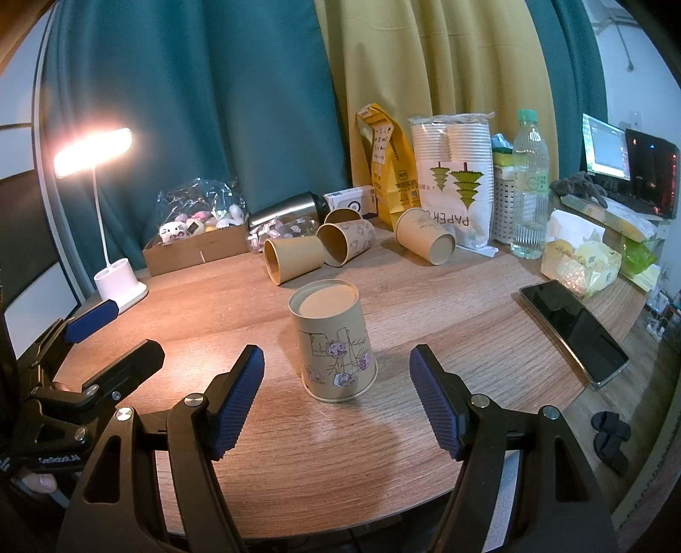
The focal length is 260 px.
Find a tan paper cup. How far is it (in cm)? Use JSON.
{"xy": [332, 337], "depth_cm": 18.1}
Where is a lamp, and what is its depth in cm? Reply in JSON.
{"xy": [117, 283], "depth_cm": 38.3}
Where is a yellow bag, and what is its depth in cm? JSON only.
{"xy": [393, 167], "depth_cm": 47.6}
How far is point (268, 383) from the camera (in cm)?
23.1
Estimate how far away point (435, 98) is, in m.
0.525
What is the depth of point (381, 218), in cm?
59.0
